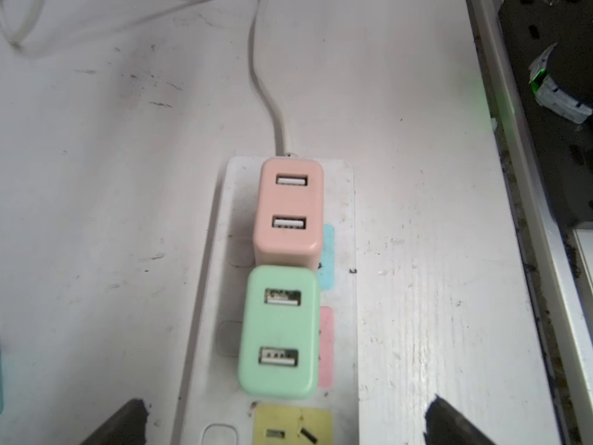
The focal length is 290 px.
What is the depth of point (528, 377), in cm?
15.2
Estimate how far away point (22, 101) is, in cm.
24.8
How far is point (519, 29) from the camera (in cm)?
22.4
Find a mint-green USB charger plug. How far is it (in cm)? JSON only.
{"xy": [279, 355], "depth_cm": 9.3}
